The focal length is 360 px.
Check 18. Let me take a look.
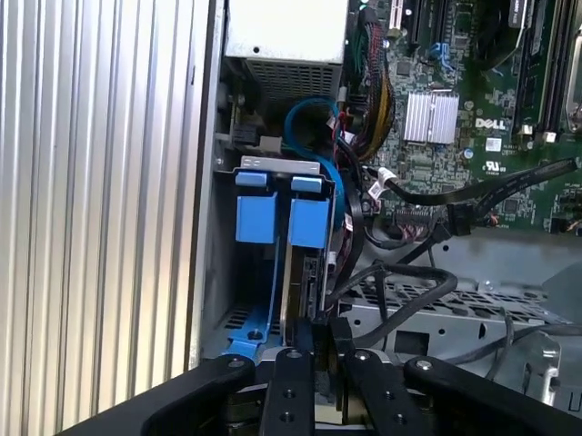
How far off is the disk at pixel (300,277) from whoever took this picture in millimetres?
Roughly 210 millimetres.
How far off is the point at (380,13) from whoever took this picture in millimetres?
Roughly 315 millimetres.
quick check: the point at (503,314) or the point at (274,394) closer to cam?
The point at (274,394).
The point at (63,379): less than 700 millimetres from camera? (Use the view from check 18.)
Yes.
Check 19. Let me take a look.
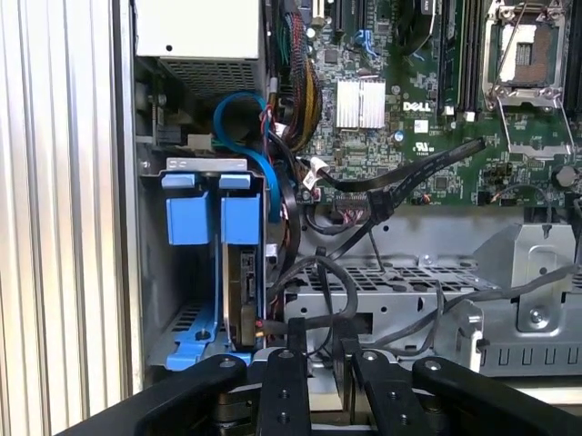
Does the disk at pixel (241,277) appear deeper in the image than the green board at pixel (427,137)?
No.
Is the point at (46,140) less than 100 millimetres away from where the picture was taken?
No.
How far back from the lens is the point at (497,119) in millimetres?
Roughly 337 millimetres.
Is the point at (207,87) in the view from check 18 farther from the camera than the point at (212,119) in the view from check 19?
No.
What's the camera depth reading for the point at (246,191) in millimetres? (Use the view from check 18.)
Roughly 205 millimetres.
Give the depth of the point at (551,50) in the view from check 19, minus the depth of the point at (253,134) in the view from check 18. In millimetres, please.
116 millimetres.
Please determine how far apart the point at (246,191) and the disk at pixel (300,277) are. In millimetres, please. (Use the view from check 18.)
Roughly 59 millimetres.
